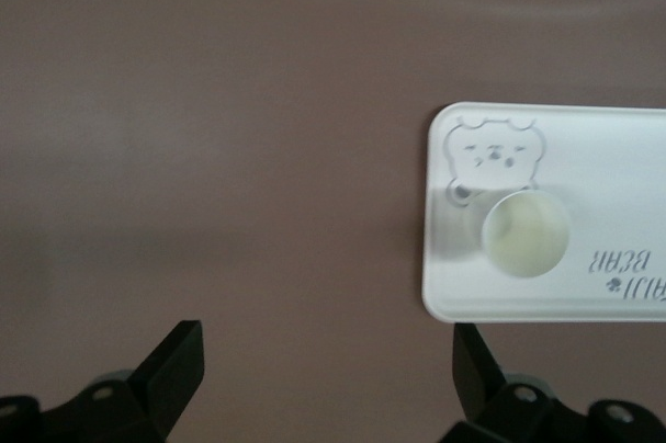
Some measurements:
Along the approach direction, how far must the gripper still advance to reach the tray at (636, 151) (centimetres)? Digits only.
27.8
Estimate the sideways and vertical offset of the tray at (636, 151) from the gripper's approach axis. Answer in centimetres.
right 30.1, up 7.2
